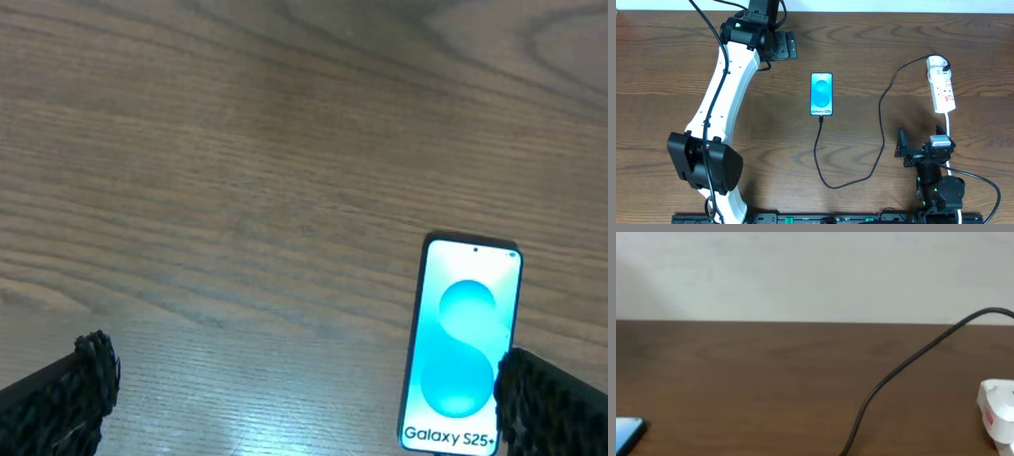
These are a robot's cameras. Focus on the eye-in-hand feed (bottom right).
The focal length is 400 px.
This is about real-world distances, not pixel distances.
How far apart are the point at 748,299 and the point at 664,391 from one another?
0.216m

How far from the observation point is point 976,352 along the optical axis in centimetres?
51.7

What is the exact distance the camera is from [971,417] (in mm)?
389

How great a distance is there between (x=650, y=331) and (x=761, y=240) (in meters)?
0.216

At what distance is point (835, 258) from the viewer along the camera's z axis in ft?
1.908

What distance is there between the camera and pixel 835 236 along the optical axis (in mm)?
569

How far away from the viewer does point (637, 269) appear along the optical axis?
0.636m

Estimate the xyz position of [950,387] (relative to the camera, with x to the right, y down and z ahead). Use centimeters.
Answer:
(15.5, 5.0, 44.1)

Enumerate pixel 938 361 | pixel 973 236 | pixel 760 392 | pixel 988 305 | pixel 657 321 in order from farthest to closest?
1. pixel 657 321
2. pixel 988 305
3. pixel 973 236
4. pixel 938 361
5. pixel 760 392

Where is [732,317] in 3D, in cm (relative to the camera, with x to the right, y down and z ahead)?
(-12.8, -4.0, 64.6)

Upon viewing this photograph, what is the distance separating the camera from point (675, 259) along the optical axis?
0.620m

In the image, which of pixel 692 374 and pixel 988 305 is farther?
pixel 988 305

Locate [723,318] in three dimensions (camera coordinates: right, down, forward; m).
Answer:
(-0.142, -0.038, 0.649)

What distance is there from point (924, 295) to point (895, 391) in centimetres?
20.3

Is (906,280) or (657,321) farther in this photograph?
(657,321)

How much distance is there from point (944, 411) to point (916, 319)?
0.748 feet

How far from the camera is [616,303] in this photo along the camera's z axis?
2.185ft

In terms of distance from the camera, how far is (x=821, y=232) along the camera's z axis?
57.0 cm

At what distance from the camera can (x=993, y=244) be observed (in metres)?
0.542

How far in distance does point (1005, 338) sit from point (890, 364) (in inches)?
7.48

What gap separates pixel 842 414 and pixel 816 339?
18.5cm

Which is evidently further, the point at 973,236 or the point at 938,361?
the point at 973,236

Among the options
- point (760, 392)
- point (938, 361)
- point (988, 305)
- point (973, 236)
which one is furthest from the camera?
point (988, 305)
